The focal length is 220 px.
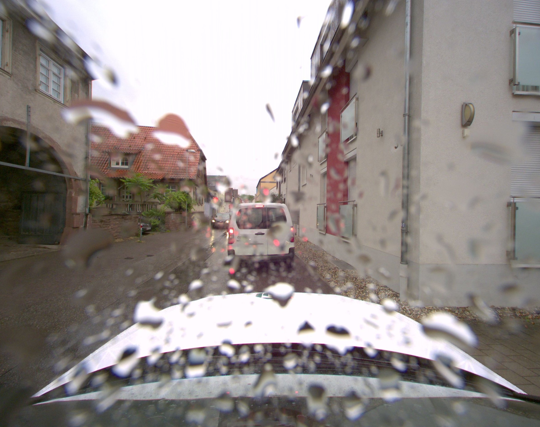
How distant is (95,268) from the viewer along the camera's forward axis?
569 cm

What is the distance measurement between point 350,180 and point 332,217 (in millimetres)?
1602

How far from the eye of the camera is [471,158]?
12.2 feet

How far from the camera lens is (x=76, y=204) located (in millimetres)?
8467

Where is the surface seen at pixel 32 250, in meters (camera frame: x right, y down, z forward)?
(-8.12, 1.25, 7.59)

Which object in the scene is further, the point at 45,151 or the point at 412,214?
the point at 45,151

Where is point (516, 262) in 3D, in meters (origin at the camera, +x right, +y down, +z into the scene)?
(4.15, 0.81, 3.70)

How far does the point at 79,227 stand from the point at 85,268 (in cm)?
418

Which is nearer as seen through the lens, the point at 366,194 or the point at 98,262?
the point at 366,194

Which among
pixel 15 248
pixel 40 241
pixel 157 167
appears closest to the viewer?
pixel 15 248

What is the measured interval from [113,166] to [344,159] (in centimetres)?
1981

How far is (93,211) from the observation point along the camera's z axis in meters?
9.25

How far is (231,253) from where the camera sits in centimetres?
549

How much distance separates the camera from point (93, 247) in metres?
8.73

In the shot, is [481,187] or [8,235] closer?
[481,187]

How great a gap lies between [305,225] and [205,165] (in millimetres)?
18076

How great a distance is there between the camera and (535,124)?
3.81m

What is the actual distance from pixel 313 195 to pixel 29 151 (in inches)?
446

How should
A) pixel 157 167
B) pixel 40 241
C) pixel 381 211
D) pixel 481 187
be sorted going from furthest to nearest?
pixel 157 167
pixel 40 241
pixel 381 211
pixel 481 187

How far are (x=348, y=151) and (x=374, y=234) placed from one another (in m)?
2.74

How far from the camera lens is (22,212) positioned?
8.34m

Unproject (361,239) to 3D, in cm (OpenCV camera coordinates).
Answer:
(234, 66, 562)

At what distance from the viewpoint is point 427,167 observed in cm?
369
